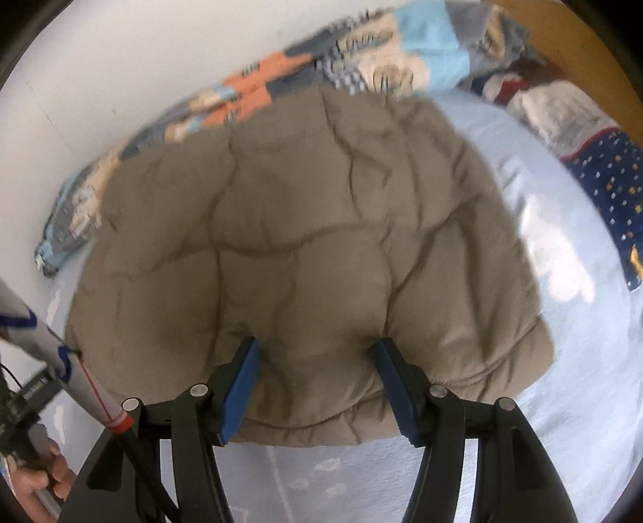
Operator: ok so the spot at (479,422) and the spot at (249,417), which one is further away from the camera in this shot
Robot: The spot at (249,417).
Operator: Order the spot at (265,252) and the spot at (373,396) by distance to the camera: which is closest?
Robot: The spot at (373,396).
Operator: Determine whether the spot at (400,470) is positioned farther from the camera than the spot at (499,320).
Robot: Yes.
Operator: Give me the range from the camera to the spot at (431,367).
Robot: 4.4 inches.
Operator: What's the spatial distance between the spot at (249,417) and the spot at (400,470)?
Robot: 4.8 inches.
